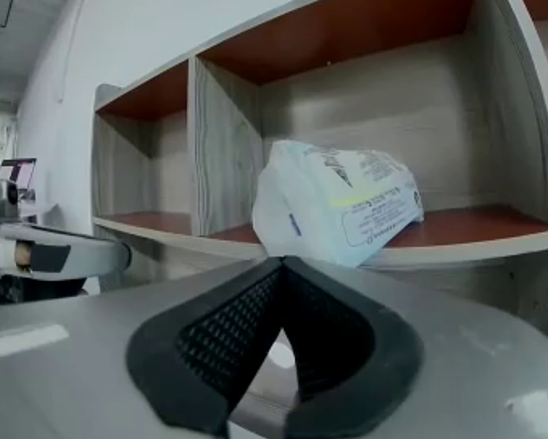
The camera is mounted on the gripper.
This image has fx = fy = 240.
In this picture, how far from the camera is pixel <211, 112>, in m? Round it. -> About 0.26 m
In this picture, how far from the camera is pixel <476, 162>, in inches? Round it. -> About 8 in
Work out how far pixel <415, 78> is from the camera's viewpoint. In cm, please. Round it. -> About 23 cm
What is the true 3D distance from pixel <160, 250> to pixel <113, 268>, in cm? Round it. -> About 35 cm
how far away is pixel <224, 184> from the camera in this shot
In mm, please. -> About 288 mm
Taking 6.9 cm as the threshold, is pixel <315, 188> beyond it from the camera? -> Yes
